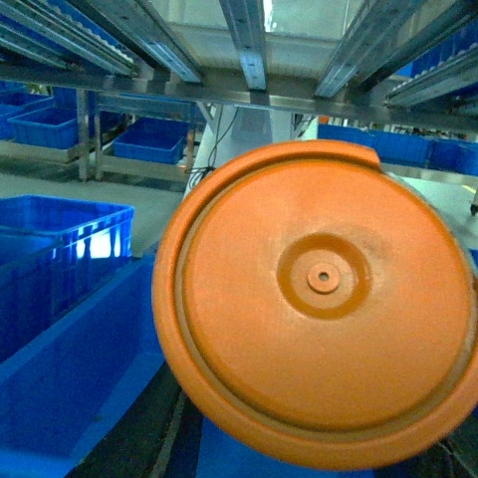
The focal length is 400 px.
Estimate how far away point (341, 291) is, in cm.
6.3
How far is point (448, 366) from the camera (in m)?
0.064
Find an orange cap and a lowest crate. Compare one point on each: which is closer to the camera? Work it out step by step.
Orange cap: pixel (330, 328), depth ≈ 6.3 cm
Lowest crate: pixel (89, 233), depth ≈ 82.3 cm
Comparison: 6.3 < 82.3
Closer: orange cap
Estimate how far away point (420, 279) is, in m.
0.064
